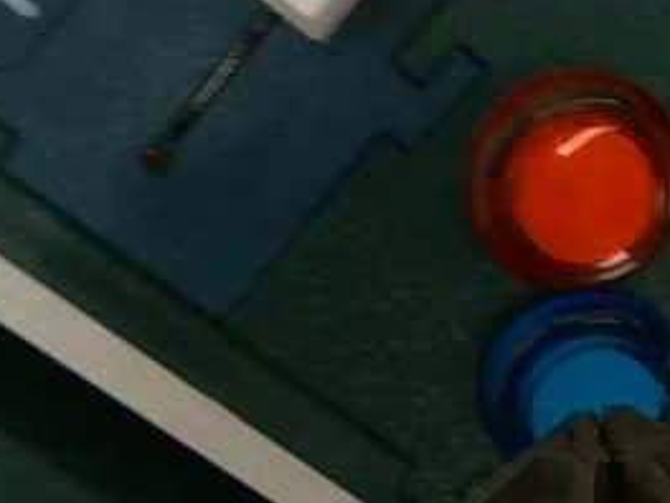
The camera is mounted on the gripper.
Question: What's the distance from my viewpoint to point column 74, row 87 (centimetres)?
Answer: approx. 15 centimetres

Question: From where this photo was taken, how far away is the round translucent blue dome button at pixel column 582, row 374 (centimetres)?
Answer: approx. 16 centimetres

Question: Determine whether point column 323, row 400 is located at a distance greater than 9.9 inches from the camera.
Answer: no

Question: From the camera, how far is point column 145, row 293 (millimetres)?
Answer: approx. 163 millimetres

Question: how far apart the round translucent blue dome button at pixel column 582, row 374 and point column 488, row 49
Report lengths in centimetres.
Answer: approx. 5 centimetres

